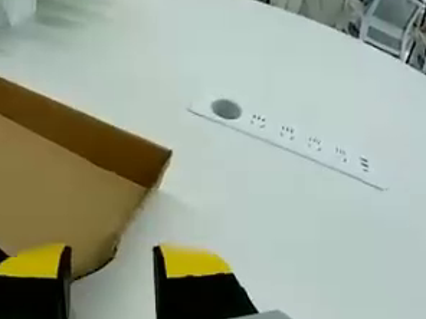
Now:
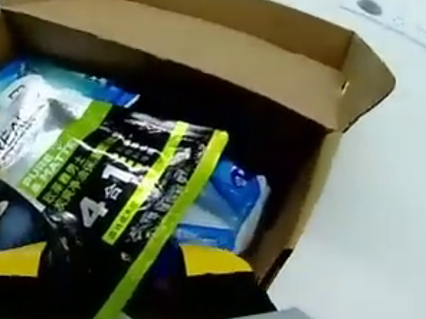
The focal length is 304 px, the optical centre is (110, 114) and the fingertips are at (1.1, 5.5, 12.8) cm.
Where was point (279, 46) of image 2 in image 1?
[96, 164]
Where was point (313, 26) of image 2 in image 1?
[131, 145]
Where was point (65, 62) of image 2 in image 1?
out of view
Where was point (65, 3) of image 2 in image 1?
out of view
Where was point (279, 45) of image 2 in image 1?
[96, 162]
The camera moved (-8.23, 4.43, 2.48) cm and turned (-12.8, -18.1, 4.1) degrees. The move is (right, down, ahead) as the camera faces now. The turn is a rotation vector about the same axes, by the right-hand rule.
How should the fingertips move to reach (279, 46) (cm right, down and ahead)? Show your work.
Same point in image 1: (96, 164)
Lens distortion: too large to triangulate
Depth ≈ 24.8 cm
Right of the camera ≈ 15.8 cm
Down from the camera ≈ -6.3 cm
Offset = (right, down, depth) - fingertips = (15.8, -6.3, 24.8) - (1.1, 5.5, 12.8) = (14.7, -11.8, 12.0) cm
Is that point where the fingertips would close? no
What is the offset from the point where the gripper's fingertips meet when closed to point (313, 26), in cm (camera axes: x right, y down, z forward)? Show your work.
Same point in image 1: (131, 145)
Lens distortion: too large to triangulate
Depth ≈ 21.9 cm
Right of the camera ≈ 18.0 cm
Down from the camera ≈ -7.8 cm
Offset = (right, down, depth) - fingertips = (18.0, -7.8, 21.9) - (1.1, 5.5, 12.8) = (16.9, -13.3, 9.1) cm
Is that point where the fingertips would close? no
